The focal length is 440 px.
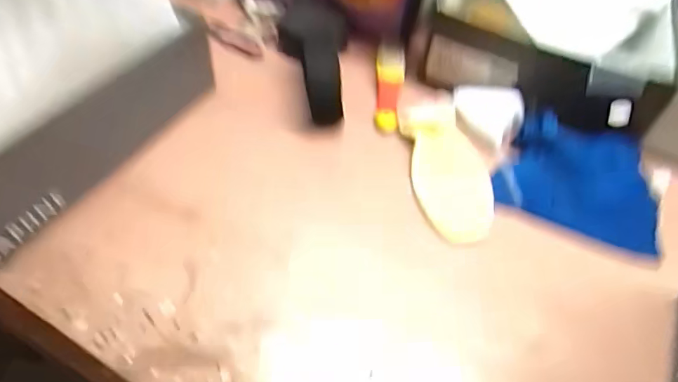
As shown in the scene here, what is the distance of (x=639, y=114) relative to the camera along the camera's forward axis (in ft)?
1.53

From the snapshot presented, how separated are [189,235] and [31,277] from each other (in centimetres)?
12.0

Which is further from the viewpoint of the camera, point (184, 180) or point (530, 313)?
point (184, 180)

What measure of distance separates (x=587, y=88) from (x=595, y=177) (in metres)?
0.10

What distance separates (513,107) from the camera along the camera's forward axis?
1.610 feet

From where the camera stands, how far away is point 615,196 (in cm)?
42.0

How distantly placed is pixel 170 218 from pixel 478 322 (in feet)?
0.92

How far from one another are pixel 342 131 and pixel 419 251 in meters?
0.17

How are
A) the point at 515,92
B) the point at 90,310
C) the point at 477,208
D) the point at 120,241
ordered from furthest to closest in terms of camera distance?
1. the point at 515,92
2. the point at 477,208
3. the point at 120,241
4. the point at 90,310

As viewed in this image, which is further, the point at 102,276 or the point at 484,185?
the point at 484,185

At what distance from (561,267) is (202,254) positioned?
30.7cm

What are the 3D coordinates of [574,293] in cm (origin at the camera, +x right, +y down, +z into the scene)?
(19.8, 8.6, 37.1)

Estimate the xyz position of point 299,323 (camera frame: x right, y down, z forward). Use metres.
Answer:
(-0.031, 0.104, 0.347)

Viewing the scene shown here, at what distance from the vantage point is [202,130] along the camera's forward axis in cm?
47.2

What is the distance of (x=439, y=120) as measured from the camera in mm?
481

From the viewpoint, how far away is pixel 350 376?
0.32 m

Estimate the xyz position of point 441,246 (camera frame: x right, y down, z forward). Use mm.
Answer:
(93, 51, 404)

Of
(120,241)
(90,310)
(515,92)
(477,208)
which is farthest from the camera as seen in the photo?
(515,92)

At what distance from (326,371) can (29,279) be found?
0.792 feet

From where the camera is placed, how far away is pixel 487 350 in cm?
34.8

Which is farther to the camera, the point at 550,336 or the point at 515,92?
the point at 515,92

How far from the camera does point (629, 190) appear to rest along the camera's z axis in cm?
41.7

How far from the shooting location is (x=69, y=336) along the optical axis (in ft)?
1.06
